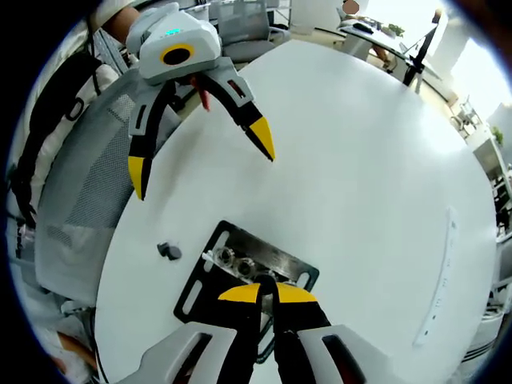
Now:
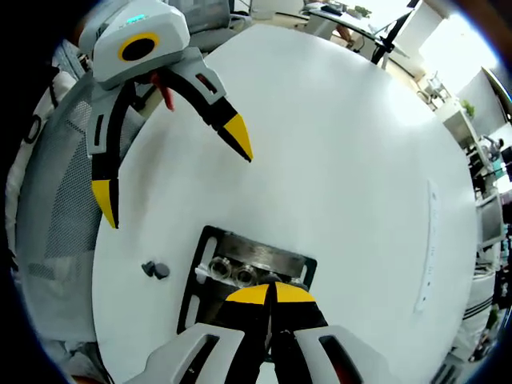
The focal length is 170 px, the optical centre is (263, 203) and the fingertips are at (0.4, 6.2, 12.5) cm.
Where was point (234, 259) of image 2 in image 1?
[239, 251]
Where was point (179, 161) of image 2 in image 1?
[208, 158]
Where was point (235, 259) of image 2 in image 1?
[240, 252]
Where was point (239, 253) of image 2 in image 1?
[245, 247]
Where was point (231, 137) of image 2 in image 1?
[256, 136]
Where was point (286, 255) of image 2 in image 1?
[287, 257]
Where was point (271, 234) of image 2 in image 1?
[281, 237]
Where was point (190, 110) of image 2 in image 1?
[223, 111]
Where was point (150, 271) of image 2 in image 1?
[163, 252]
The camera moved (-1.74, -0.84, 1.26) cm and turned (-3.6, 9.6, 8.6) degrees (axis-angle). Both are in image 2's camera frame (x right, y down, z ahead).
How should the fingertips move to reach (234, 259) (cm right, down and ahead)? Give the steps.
Same point in image 1: (239, 251)
Lens distortion: small
Without the rotation = (239, 251) rotated by (3.6, -9.6, -8.6) degrees = (217, 246)
Parallax in x = 217 - 234 = -17 px
Pixels from centre = 217 - 263 = -46 px
Depth = (focal length * move right - pixels from centre * move ahead) / parallax = (170 * (-1.74) - (-46) * 1.26) / (-17) = (-295.8 - (-57.96)) / (-17) = -237.84 / (-17) = 14.0 cm
Right of the camera ~ -2.6 cm
Down from the camera ~ 4.8 cm
Offset = (right, down, depth) - fingertips = (-2.6, 4.8, 14.0) - (0.4, 6.2, 12.5) = (-3.0, -1.4, 1.5) cm
Would closing now pinch that exact spot? maybe
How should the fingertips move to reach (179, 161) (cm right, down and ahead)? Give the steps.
Same point in image 1: (208, 158)
Lens distortion: too large to triangulate
Depth ~ 20.3 cm
Right of the camera ~ -11.2 cm
Down from the camera ~ -5.7 cm
Offset = (right, down, depth) - fingertips = (-11.2, -5.7, 20.3) - (0.4, 6.2, 12.5) = (-11.6, -11.9, 7.8) cm
Would closing now pinch that exact spot? no
